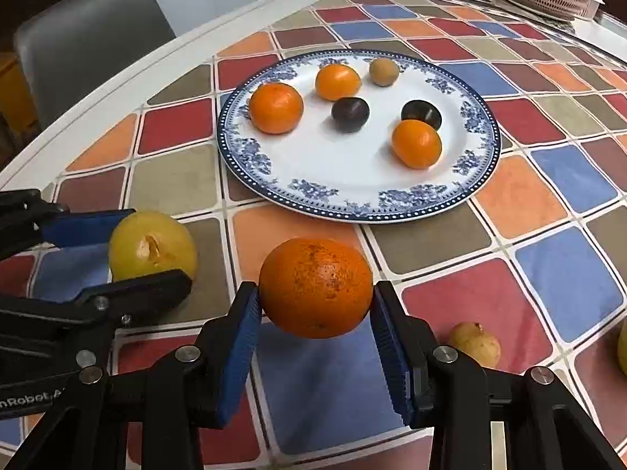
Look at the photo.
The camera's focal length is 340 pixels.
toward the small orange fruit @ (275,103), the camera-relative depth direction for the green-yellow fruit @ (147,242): farther
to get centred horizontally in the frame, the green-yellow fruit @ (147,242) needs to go right.
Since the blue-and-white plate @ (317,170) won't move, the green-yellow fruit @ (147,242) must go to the right in the image to meet it.
